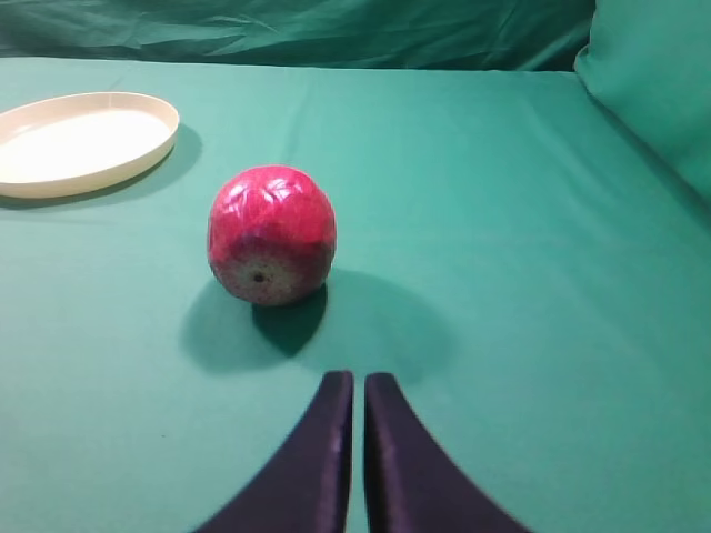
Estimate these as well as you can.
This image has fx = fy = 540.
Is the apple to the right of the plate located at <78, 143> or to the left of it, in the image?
right
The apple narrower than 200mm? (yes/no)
yes
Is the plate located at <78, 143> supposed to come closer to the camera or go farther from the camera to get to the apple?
closer
